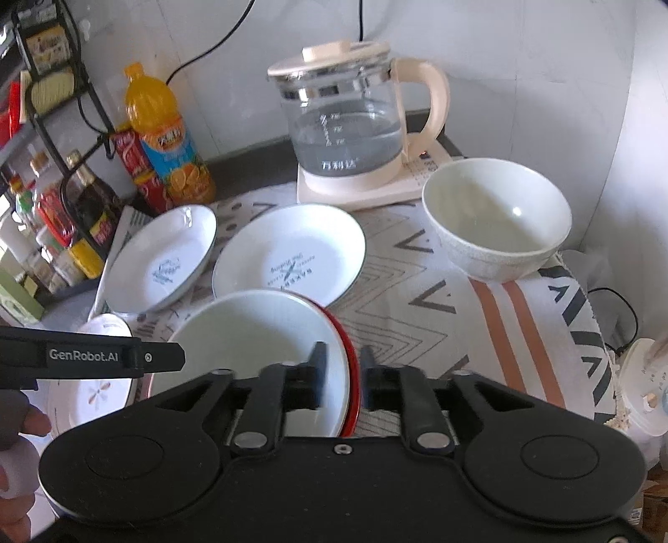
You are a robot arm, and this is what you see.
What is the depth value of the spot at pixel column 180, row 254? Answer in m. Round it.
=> 0.42
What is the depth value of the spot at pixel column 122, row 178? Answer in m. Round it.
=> 0.50
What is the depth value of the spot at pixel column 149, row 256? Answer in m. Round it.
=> 0.43
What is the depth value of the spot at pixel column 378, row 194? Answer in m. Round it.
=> 0.38
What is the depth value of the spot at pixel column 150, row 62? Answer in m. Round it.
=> 0.35
